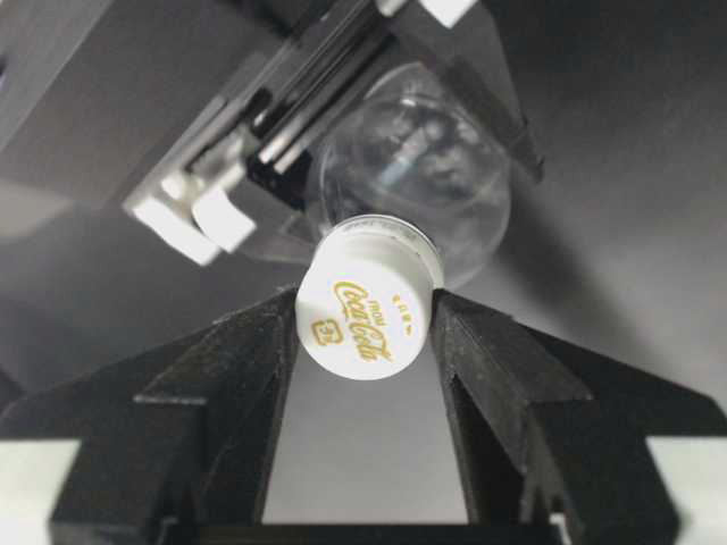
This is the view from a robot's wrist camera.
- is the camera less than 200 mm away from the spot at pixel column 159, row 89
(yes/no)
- Yes
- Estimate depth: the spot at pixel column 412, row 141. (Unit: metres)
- 0.231 m
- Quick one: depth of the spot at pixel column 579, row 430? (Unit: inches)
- 3.2 in
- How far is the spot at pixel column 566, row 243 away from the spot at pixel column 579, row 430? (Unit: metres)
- 0.283 m
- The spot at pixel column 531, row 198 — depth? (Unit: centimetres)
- 34.7 cm
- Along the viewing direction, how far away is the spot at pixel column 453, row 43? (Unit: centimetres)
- 22.8 cm
